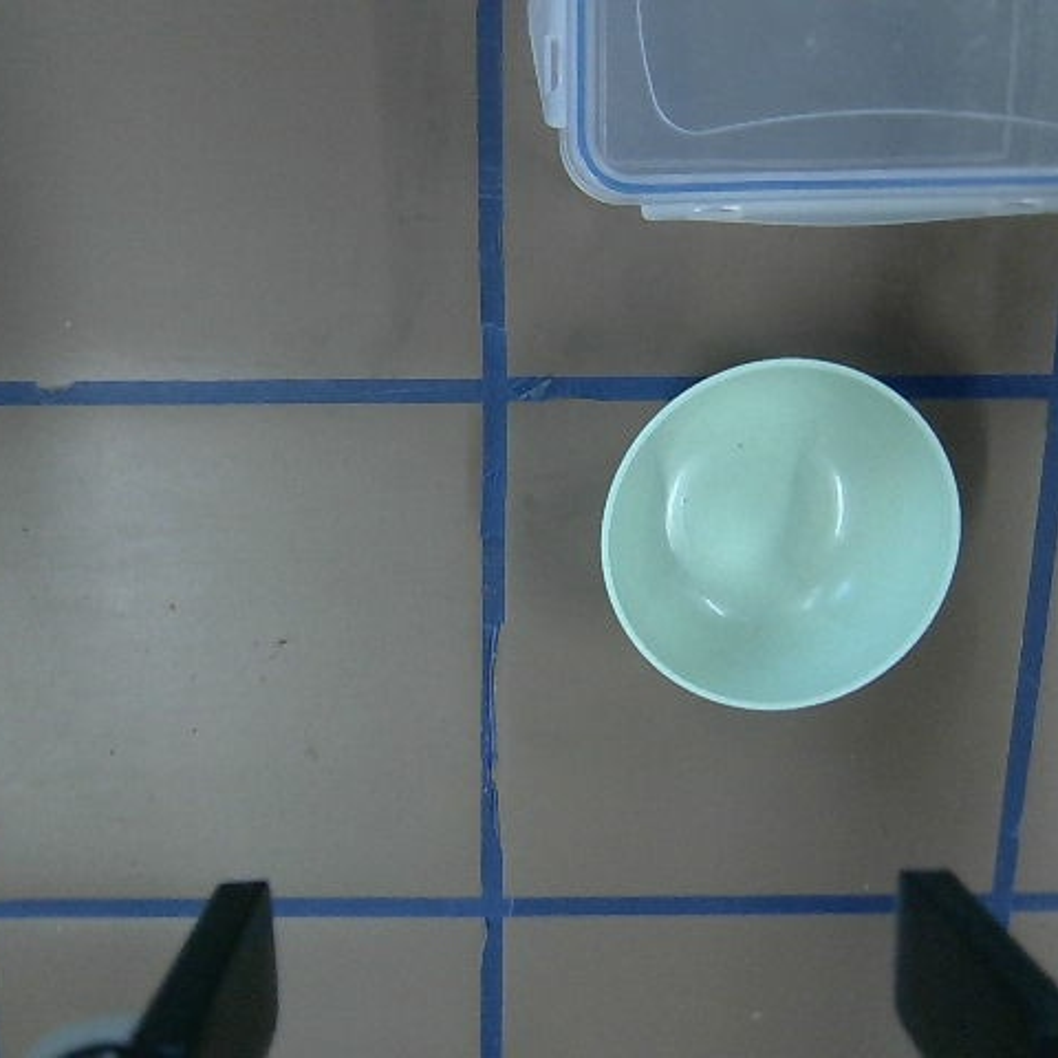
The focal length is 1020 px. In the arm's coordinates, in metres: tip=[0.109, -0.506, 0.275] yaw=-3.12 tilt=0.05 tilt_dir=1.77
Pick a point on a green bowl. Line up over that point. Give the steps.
Green bowl: at (779, 527)
Where the gripper would land: (529, 566)
Error right in the image ≈ 0.105 m
Error up in the image ≈ 0.015 m
Image right, in the arm's axes = (cos(yaw), sin(yaw)) = (cos(-3.12), sin(-3.12)) = (-1.000, -0.022)
Image up, in the arm's axes = (-sin(yaw), cos(yaw)) = (0.022, -1.000)
Move = error right · image right + error up · image up = 0.105 · (-1.000, -0.022) + 0.015 · (0.022, -1.000) = (-0.105, -0.017) m
New position = tip + move = (0.109, -0.506) + (-0.105, -0.017) = (0.004, -0.523) m
Length of the move = √((-0.105)² + (-0.017)²) = 0.106 m
Lined up to begin with (within 0.02 m)? 0.106 ≥ 0.02, so no
